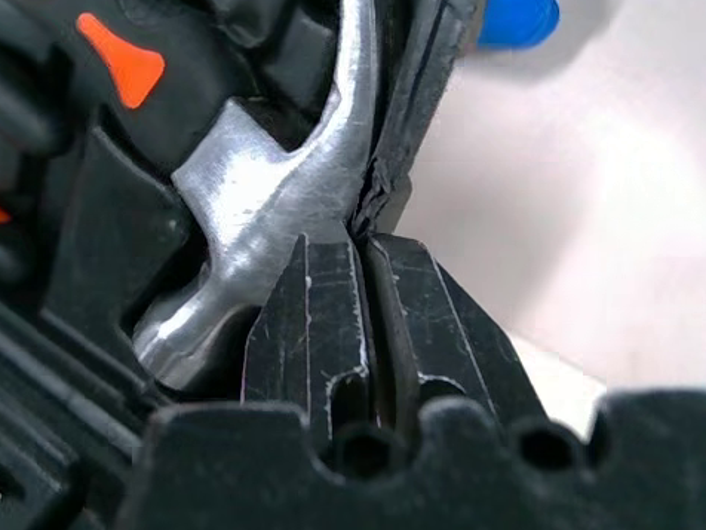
Measured from the camera, the closer of the spot at (332, 327) and the hammer near (294, 174) is the spot at (332, 327).
The z-distance from the camera to the spot at (92, 213) is 0.141 m.
Measured from the camera, the spot at (586, 107) is 0.278 m away.
Of the two, the spot at (322, 496) and the spot at (39, 233), the farther is the spot at (39, 233).
From the look of it, the spot at (25, 360) is 0.155 m from the camera.
The camera is separated from the spot at (605, 147) by 0.264 m.
The distance separating the hammer near (294, 174) and the spot at (25, 360) is roughly 0.099 m.
